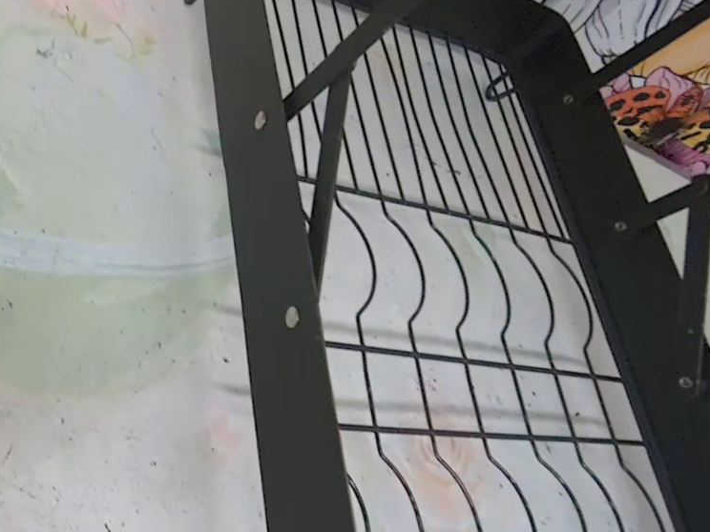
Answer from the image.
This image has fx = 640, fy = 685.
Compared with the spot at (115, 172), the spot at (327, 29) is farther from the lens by 14 centimeters.
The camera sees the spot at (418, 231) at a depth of 42 centimeters.
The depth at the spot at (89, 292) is 28 centimeters.
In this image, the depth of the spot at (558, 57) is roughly 55 centimeters.
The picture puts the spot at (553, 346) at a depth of 45 centimeters.
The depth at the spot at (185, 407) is 29 centimeters.
